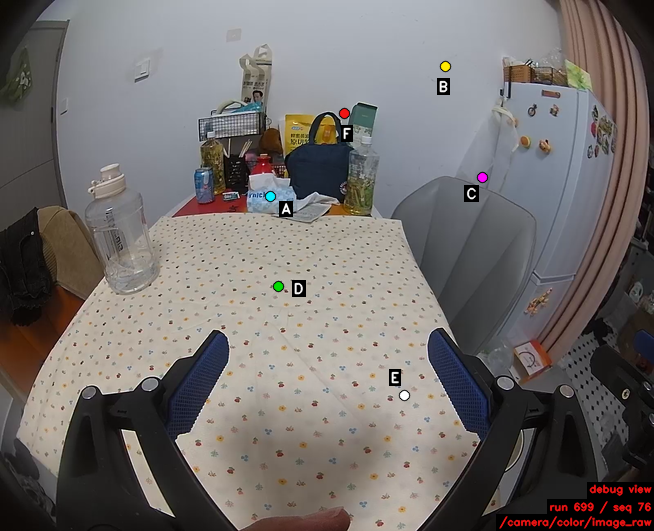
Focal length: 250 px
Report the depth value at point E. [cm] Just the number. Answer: 26.3
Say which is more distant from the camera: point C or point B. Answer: point C
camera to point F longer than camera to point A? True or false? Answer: true
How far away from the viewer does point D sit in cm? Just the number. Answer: 42.5
